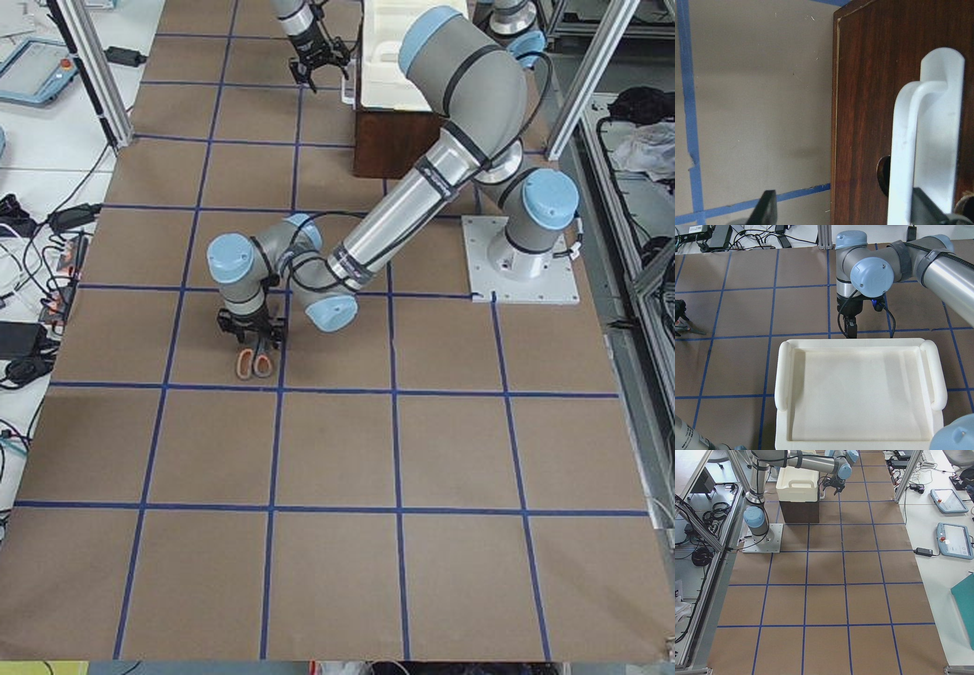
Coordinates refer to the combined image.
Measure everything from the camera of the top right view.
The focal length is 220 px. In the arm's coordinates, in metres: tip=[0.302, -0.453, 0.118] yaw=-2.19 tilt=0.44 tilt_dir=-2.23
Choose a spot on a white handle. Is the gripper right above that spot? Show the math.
White handle: pixel (908, 140)
Where the gripper would land: (792, 149)
Error right in the picture ~ 0.022 m
Error up in the picture ~ 0.045 m
Picture right, in the arm's axes = (cos(yaw), sin(yaw)) = (cos(-2.19), sin(-2.19)) = (-0.580, -0.814)
Picture up, in the arm's axes = (-sin(yaw), cos(yaw)) = (0.814, -0.580)
Move = error right * picture right + error up * picture up = 0.022 * (-0.580, -0.814) + 0.045 * (0.814, -0.580) = (0.024, -0.044) m
Goal = tip + move = (0.302, -0.453) + (0.024, -0.044) = (0.326, -0.497) m
Distance to move = sqrt(0.024**2 + (-0.044)**2) = 0.050 m
Lined up (within 0.02 m)? 0.050 >= 0.02, so no
